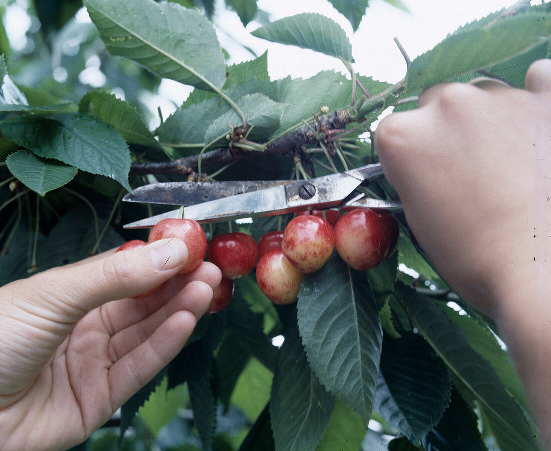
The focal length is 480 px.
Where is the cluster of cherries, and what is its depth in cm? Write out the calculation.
Pixel: (282, 250)
Edges: (116, 250), (396, 239)
Apparent span = √((396 - 116)² + (250 - 239)²) = 280 px
Actual span ≈ 11.2 cm
Distance = focal length × actual span / apparent span = 480 × 11.2 / 280 = 19.2 cm
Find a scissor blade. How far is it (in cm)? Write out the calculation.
Pixel: (225, 208)
Edges: (124, 226), (286, 197)
Apparent span = √((286 - 124)² + (226 - 197)²) = 165 px
Actual span ≈ 6.8 cm
Distance = focal length × actual span / apparent span = 480 × 6.8 / 165 = 19.8 cm
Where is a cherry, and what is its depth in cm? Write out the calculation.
Pixel: (361, 238)
Edges: (355, 209), (368, 268)
Apparent span = √((368 - 355)² + (268 - 209)²) = 60 px
Actual span ≈ 2.4 cm
Distance = focal length × actual span / apparent span = 480 × 2.4 / 60 = 19.2 cm
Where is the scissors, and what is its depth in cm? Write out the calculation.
Pixel: (262, 196)
Edges: (125, 201), (400, 203)
Apparent span = √((400 - 125)² + (203 - 201)²) = 275 px
Actual span ≈ 11.4 cm
Distance = focal length × actual span / apparent span = 480 × 11.4 / 275 = 19.9 cm
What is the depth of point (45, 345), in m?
0.197
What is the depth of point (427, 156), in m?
0.163
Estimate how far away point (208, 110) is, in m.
0.248
